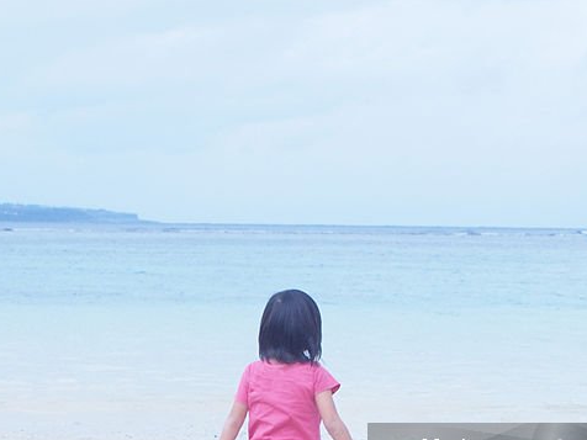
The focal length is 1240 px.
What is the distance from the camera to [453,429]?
480 inches

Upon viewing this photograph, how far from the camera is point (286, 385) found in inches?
214

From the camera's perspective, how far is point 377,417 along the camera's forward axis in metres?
13.1

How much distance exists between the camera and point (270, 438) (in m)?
5.48

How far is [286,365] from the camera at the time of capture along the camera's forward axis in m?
5.48

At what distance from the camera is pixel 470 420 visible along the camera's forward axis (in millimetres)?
12970

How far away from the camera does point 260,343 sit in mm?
5621

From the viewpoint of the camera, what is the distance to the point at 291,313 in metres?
5.38

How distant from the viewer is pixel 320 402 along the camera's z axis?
5405mm
